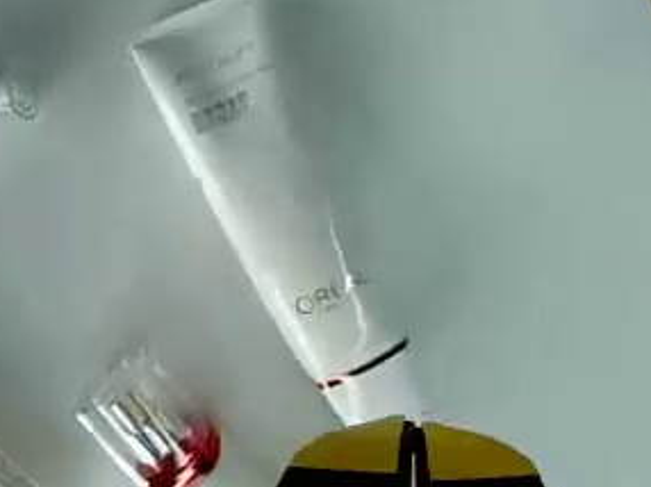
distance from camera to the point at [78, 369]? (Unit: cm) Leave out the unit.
18.6
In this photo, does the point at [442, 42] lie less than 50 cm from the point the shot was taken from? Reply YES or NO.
YES
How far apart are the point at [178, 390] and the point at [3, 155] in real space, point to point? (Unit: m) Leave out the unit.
0.123
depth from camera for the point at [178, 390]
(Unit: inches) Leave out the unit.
7.7
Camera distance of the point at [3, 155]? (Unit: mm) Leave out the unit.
167
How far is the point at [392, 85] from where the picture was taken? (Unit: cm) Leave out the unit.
19.5
